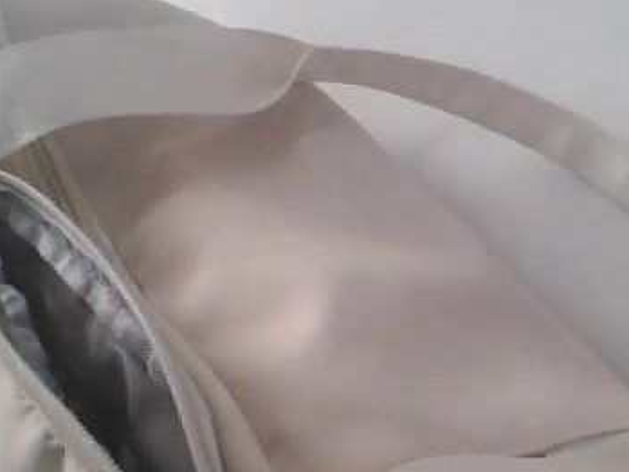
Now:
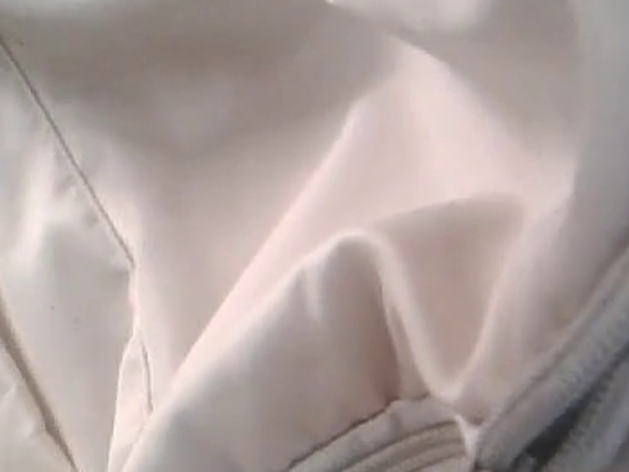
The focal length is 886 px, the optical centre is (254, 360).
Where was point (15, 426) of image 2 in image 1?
out of view
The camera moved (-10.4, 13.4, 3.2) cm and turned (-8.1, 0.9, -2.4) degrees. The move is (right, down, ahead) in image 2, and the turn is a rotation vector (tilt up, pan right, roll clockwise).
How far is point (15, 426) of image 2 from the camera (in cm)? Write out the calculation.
Same point in image 1: out of view, so can't triangulate
Depth by eye ≈ 33.3 cm
